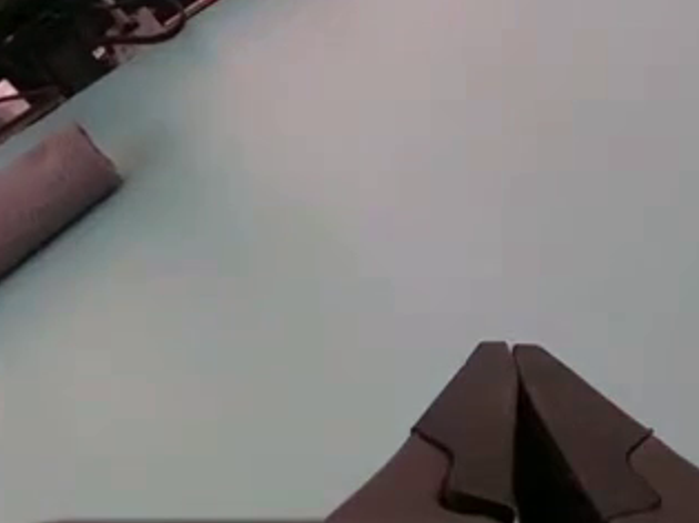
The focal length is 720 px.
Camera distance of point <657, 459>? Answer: 66 mm.
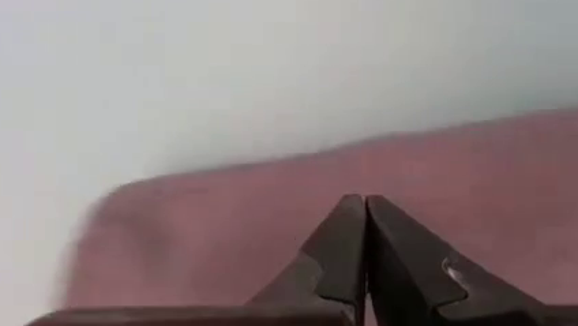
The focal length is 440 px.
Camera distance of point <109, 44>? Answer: 194 mm.
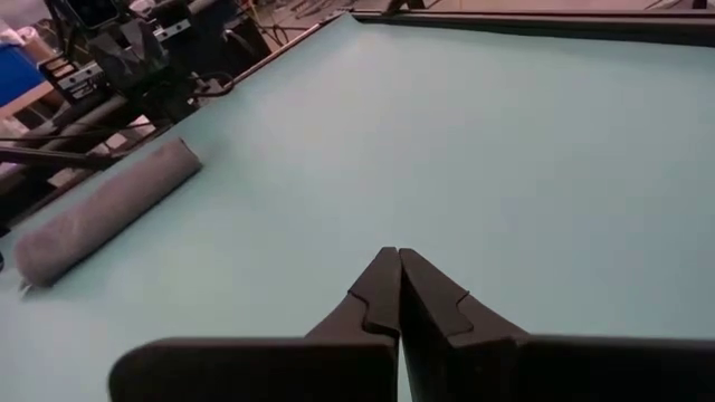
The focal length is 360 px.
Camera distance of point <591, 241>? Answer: 197 mm.
